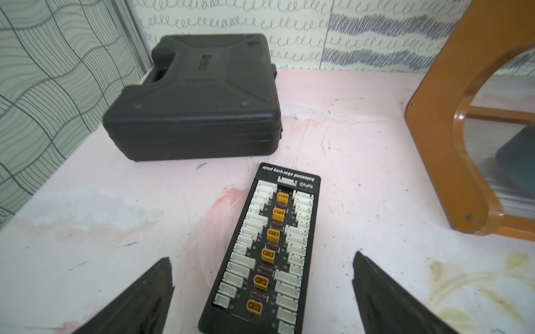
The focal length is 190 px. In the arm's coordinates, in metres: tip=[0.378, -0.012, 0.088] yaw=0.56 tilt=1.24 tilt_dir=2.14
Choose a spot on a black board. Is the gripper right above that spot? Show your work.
Black board: pixel (269, 251)
Going straight down, the gripper lands at: (264, 293)
Offset right in the picture ≈ 0.003 m
Offset up in the picture ≈ 0.026 m
Picture right, in the arm's axes = (cos(yaw), sin(yaw)) = (cos(0.56), sin(0.56)) = (0.847, 0.531)
Picture up, in the arm's axes = (-sin(yaw), cos(yaw)) = (-0.531, 0.847)
Move = offset right * picture right + offset up * picture up = 0.003 * (0.847, 0.531) + 0.026 * (-0.531, 0.847) = (-0.011, 0.024) m
New position = tip + move = (0.378, -0.012) + (-0.011, 0.024) = (0.367, 0.012) m
Length of the move = sqrt((-0.011)^2 + 0.024^2) = 0.026 m
Lined up (within 0.02 m)? 0.026 >= 0.02, so no
